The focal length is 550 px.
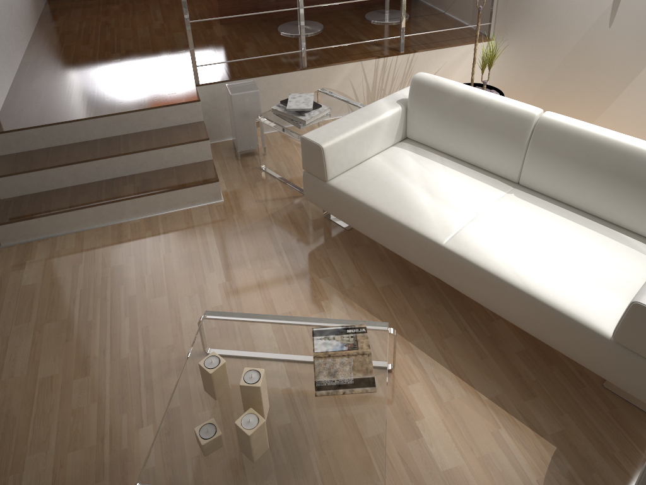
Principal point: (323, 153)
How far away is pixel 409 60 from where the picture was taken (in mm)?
4133

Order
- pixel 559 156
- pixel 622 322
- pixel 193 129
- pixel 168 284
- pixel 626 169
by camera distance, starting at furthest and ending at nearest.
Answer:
pixel 193 129 → pixel 168 284 → pixel 559 156 → pixel 626 169 → pixel 622 322

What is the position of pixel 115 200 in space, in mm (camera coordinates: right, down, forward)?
(-1158, 259, 3087)

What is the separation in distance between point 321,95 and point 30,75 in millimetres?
2124

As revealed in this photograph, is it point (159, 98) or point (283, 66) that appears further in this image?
point (283, 66)

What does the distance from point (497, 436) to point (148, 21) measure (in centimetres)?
438

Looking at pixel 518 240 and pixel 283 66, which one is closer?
pixel 518 240

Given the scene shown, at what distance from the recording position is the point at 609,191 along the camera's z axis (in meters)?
2.33

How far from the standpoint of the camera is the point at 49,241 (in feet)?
9.94

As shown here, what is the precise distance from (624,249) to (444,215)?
2.36 ft

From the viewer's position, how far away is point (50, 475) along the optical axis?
191 centimetres

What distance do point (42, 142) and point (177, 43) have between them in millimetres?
1505

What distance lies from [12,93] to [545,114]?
3.30 meters

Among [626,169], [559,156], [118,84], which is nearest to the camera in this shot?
[626,169]

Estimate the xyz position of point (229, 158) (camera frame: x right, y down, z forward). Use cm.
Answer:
(-63, 3, 374)

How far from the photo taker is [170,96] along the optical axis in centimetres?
354

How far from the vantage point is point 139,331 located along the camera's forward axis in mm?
2454

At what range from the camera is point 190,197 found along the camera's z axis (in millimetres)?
3231

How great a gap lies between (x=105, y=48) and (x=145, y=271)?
2308 millimetres

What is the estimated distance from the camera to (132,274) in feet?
9.11

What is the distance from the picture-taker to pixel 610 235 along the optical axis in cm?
229

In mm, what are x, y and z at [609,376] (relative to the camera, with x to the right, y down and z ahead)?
(994, 771, 1915)

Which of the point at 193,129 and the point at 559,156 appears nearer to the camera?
the point at 559,156
